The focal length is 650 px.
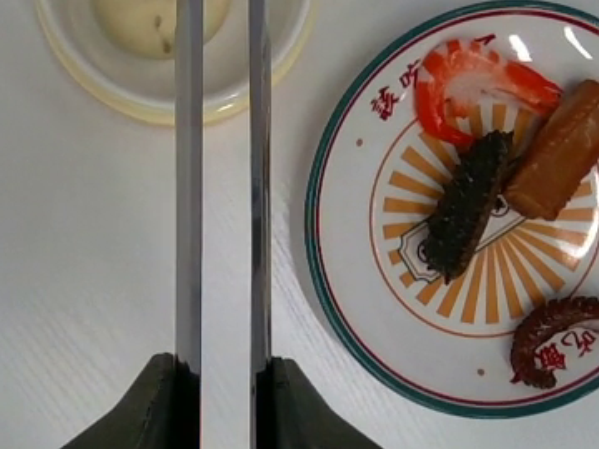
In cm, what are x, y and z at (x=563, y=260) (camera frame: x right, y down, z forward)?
(13.5, 1.9, 34.5)

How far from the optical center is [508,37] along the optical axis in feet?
1.071

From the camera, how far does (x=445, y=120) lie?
328 mm

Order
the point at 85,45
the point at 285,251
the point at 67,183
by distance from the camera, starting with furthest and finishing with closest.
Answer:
the point at 285,251
the point at 67,183
the point at 85,45

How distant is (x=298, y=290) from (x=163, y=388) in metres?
0.214

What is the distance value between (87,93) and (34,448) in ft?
0.582

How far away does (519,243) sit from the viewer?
13.45 inches

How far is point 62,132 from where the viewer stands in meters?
0.304

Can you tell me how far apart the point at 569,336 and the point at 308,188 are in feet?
0.524

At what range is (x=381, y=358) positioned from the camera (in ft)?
1.056

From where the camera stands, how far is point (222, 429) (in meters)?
0.324

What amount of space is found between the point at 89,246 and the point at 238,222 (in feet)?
0.244

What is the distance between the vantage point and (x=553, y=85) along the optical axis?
0.331m

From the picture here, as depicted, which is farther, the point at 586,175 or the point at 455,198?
the point at 586,175

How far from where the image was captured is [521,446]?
1.164 ft

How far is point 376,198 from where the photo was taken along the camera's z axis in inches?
12.94

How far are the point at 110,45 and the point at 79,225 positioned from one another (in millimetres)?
86

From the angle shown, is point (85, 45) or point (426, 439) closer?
point (85, 45)

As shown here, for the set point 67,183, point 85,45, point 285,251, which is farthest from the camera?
point 285,251

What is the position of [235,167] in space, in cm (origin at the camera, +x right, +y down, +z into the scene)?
(-3.2, -2.8, 32.1)

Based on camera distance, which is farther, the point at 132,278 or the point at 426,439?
the point at 426,439

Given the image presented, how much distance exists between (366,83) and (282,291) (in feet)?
0.352

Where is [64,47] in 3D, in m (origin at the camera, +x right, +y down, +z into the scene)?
(-0.094, -0.071, 0.259)
